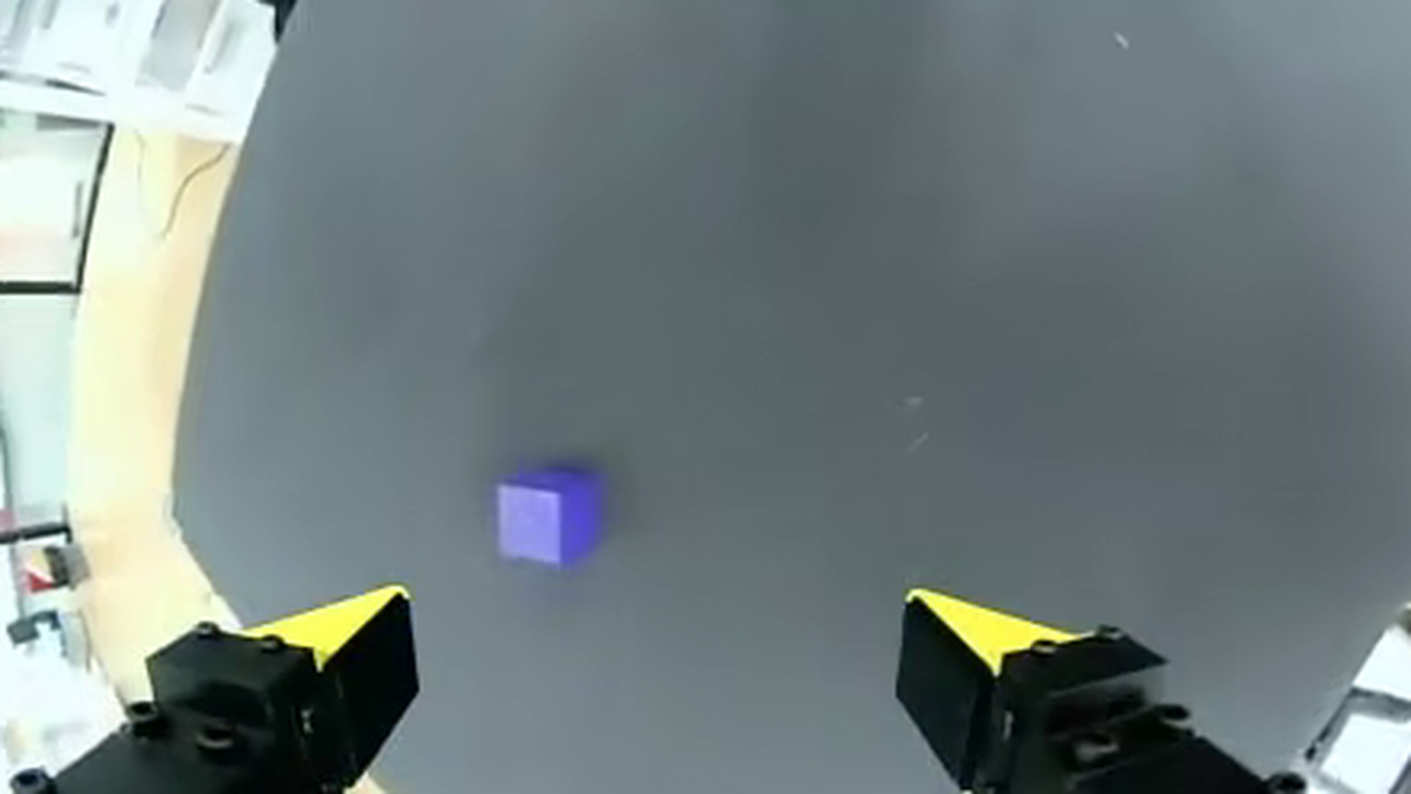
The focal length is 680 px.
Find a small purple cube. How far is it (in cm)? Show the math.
Position in the image: (551, 501)
Edges: (500, 517), (596, 517)
Size in pixels = 596 - 500 = 96 px
Physical size ≈ 3.7 cm
Distance = focal length · physical size / size in pixels = 680 · 3.7 / 96 = 26.2 cm
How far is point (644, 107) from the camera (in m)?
0.256
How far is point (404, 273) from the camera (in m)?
0.315
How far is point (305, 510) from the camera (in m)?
0.360
